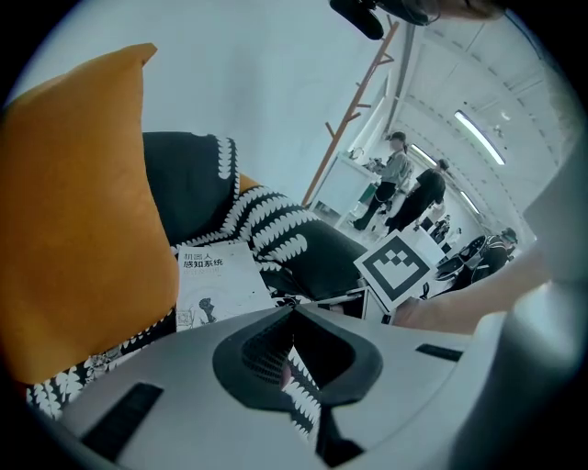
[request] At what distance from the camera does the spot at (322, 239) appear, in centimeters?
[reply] 34.6 cm
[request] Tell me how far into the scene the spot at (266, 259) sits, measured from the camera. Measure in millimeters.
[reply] 402 mm
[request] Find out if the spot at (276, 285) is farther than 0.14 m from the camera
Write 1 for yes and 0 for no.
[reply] 1
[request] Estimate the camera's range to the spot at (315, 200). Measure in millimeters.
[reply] 1743 mm
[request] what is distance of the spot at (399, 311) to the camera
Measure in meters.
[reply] 0.115 m
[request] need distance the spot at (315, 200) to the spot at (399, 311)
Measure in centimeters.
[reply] 172.5 cm
